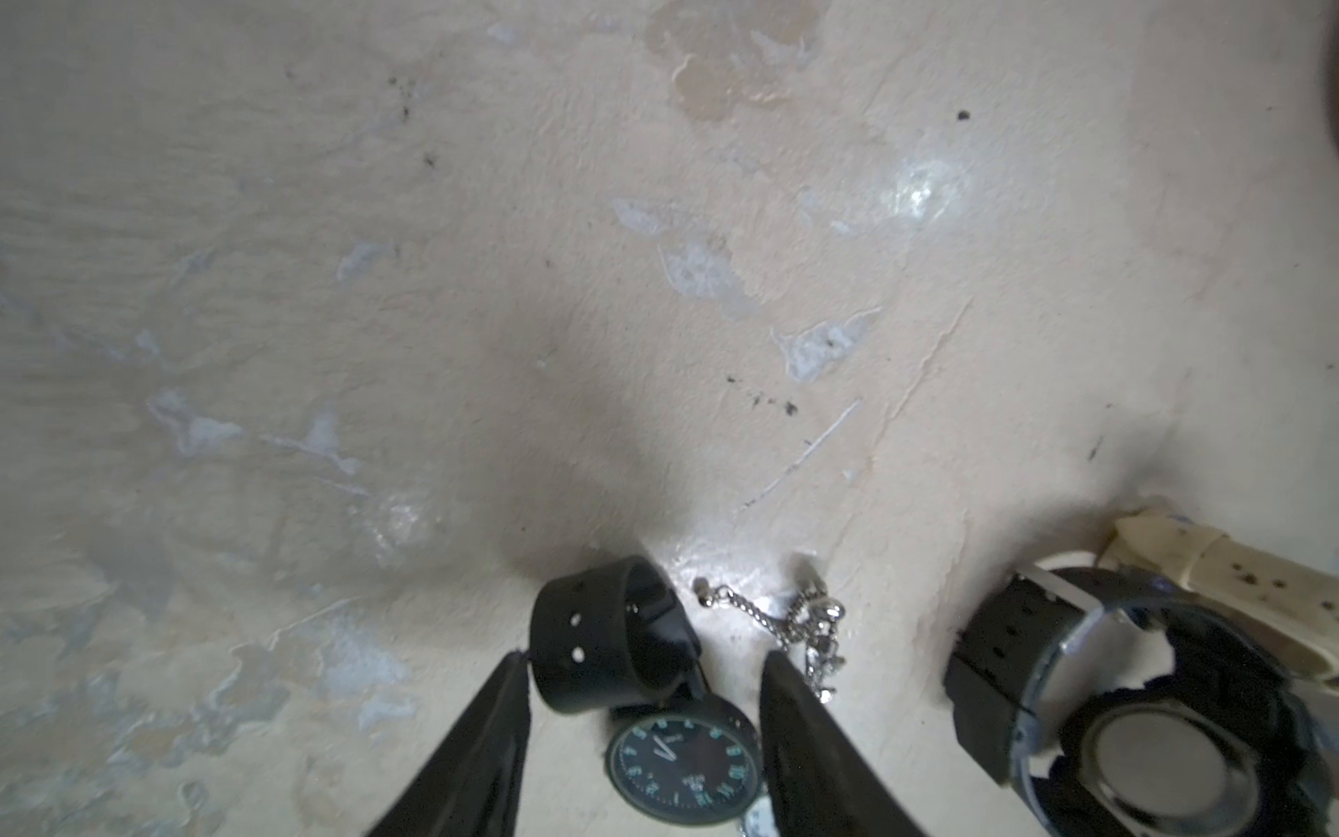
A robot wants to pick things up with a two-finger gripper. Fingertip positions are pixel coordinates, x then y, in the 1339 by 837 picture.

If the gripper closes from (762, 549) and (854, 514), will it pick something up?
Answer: No

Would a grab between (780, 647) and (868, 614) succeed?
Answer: Yes

